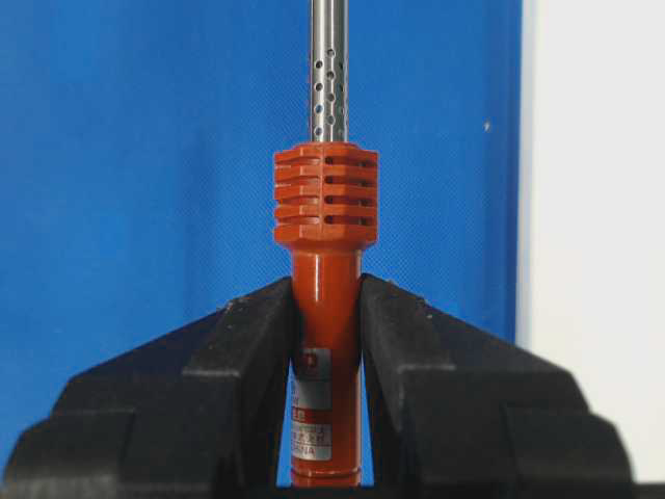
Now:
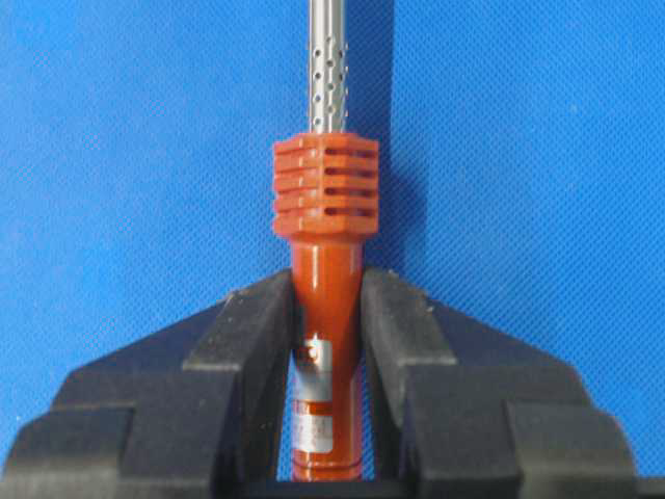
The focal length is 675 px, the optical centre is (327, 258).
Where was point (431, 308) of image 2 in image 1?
on the gripper
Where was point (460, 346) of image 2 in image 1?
on the gripper
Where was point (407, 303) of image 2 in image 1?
on the gripper
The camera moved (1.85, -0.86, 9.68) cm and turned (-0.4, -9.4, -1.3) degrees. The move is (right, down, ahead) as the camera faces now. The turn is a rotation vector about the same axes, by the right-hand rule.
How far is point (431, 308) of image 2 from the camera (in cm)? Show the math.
In image 1: it moves with the camera, so can't triangulate
Depth by eye ≈ 11.3 cm
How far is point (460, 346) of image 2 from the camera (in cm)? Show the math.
In image 1: it moves with the camera, so can't triangulate
Depth by eye ≈ 9.3 cm
